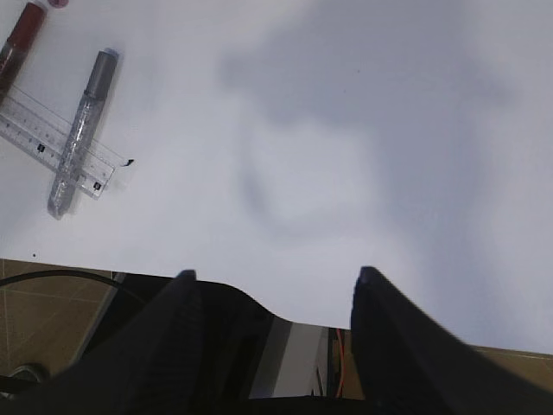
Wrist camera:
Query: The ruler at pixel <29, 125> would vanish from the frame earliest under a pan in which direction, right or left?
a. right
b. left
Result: a
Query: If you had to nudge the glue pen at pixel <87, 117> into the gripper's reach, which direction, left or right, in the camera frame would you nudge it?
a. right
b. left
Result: a
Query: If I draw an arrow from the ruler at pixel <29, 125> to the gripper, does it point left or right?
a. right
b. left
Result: a
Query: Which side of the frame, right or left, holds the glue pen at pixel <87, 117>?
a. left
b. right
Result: a
